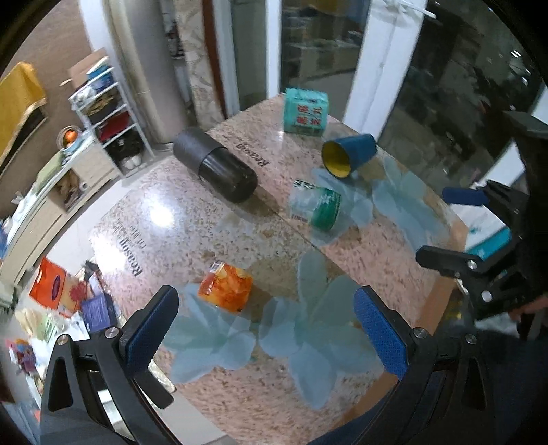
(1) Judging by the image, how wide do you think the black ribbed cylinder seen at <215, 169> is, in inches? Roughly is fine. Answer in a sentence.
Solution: A grasp on the black ribbed cylinder seen at <215, 169> requires a jaw opening of about 3 in.
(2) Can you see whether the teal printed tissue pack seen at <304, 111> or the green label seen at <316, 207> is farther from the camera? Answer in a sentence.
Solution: Of the teal printed tissue pack seen at <304, 111> and the green label seen at <316, 207>, the one farther from the camera is the teal printed tissue pack.
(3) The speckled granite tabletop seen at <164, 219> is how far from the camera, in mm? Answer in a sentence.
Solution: From the viewpoint of this photo, the speckled granite tabletop seen at <164, 219> is 356 mm away.
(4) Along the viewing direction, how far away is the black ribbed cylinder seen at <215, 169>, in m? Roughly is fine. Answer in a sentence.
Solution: Relative to the camera, the black ribbed cylinder seen at <215, 169> sits at a depth of 0.32 m.
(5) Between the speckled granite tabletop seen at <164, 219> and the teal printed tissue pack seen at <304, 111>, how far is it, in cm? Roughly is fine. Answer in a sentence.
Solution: In the real scene, the teal printed tissue pack seen at <304, 111> and the speckled granite tabletop seen at <164, 219> are separated by 35 cm, point to point.
